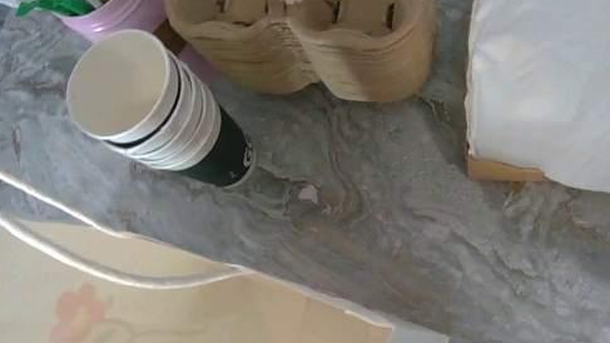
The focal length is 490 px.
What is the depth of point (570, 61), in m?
0.411
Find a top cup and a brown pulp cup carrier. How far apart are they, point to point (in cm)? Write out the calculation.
Top cup: at (122, 90), depth ~ 37.2 cm
Brown pulp cup carrier: at (331, 8), depth ~ 40.3 cm
Difference in the image plane ~ 17.6 cm
Depth difference = 40.3 - 37.2 = 3.1 cm
Distance = sqrt(difference in the image plane**2 + depth difference**2) = sqrt(17.6**2 + 3.1**2) = 17.9 cm
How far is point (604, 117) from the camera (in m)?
0.393
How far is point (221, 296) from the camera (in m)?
0.483
